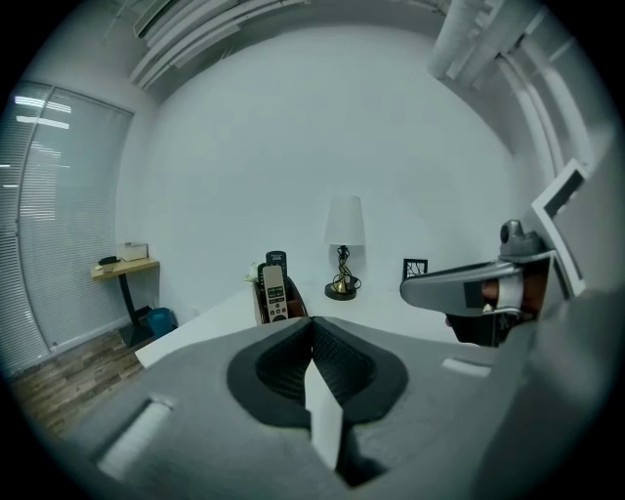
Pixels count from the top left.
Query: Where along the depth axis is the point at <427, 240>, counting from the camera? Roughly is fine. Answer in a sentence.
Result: The camera is separated from the point at <427, 240> by 55 centimetres.
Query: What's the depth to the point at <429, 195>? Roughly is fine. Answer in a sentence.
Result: The point at <429, 195> lies at roughly 53 centimetres from the camera.
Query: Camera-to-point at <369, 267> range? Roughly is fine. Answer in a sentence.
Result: The range from the camera to the point at <369, 267> is 62 centimetres.
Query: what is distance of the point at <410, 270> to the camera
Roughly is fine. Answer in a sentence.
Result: Looking through the camera, the point at <410, 270> is about 58 centimetres away.
